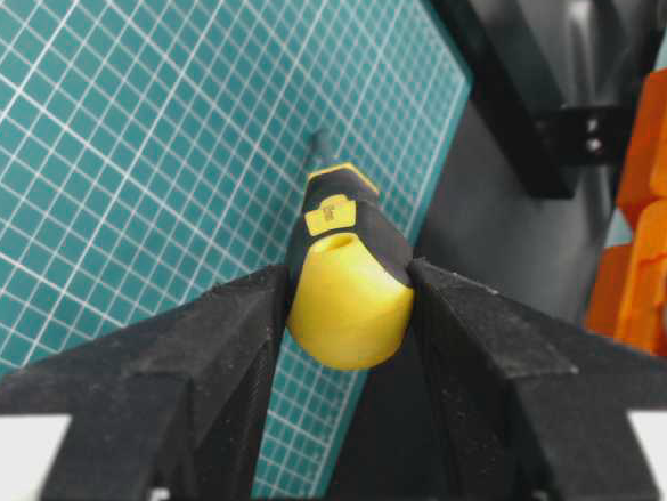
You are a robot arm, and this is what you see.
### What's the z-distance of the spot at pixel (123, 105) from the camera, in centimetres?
27.3

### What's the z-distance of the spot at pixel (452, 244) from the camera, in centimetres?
48.2

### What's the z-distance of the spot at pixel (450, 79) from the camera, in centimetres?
46.9

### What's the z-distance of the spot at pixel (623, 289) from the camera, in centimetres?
32.3

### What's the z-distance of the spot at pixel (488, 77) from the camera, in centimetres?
49.3

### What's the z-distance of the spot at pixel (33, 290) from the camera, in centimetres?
24.9

